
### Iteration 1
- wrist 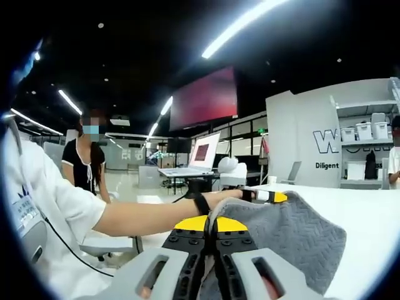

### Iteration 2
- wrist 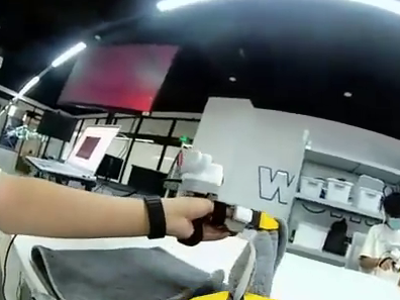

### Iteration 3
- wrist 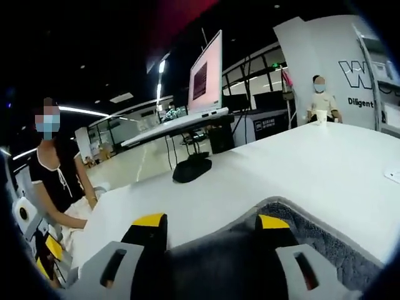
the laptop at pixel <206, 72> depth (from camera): 0.36 m
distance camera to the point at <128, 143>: 0.24 m
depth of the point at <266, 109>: 2.22 m
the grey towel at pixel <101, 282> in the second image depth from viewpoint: 0.25 m
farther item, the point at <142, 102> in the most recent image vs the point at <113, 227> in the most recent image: the point at <142, 102> in the most recent image
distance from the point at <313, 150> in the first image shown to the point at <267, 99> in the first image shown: 1.63 m
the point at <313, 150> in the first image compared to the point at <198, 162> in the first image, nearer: the point at <198, 162> in the first image
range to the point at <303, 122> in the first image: 2.18 m
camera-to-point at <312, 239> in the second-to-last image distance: 2.01 m
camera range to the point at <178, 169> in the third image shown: 0.30 m
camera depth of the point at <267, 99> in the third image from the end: 2.81 m
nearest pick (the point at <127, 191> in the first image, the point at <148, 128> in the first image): the point at <127, 191> in the first image
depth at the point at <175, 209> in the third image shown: 0.20 m
